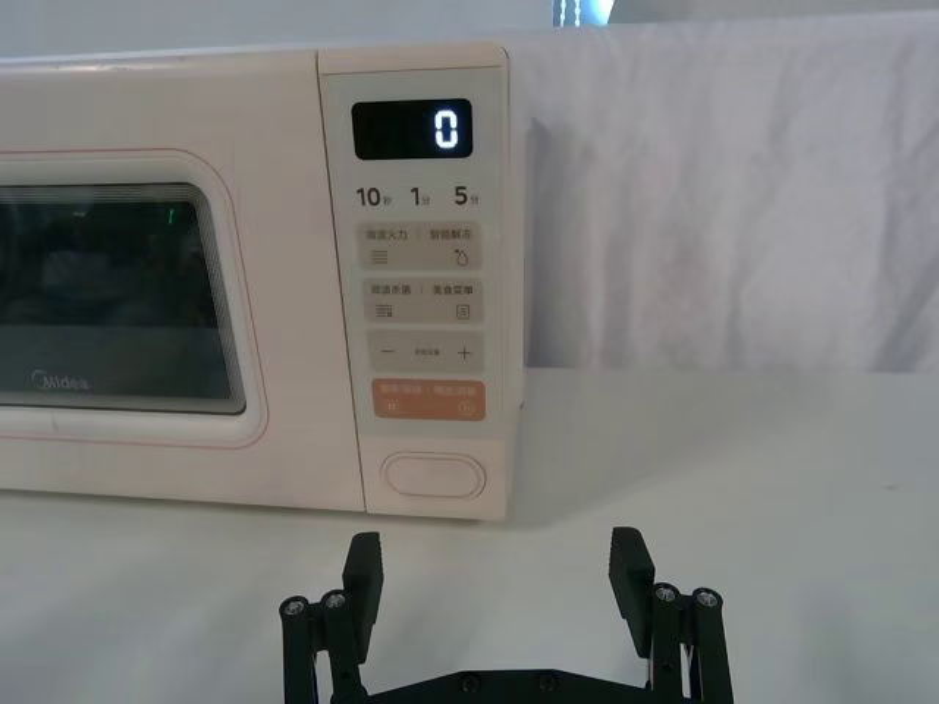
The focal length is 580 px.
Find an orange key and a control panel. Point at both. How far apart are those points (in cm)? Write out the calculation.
Orange key: pixel (427, 401), depth ≈ 29.7 cm
Control panel: pixel (421, 294), depth ≈ 27.6 cm
Difference across the image ≈ 5.3 cm
Depth difference = 29.7 - 27.6 = 2.1 cm
Straight-line distance = √(difference across the image² + depth difference²) = √(5.3² + 2.1²) = 5.7 cm
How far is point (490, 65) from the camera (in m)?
0.238
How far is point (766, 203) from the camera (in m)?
0.555
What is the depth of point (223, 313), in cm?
29.9
